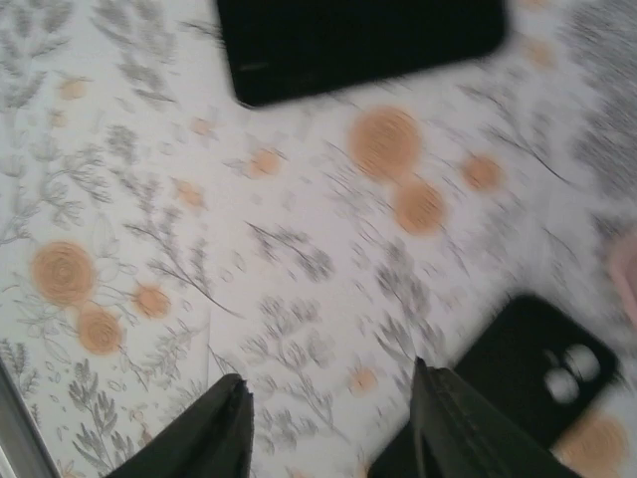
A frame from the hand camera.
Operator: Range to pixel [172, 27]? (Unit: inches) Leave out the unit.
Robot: 9.2
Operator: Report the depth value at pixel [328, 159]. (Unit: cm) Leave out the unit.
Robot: 23.6
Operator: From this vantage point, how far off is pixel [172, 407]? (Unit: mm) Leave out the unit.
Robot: 263
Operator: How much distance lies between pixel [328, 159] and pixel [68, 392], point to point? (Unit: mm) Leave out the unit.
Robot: 216
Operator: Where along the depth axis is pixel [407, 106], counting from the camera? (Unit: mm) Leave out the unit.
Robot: 228
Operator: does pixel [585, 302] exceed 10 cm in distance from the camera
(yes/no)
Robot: yes
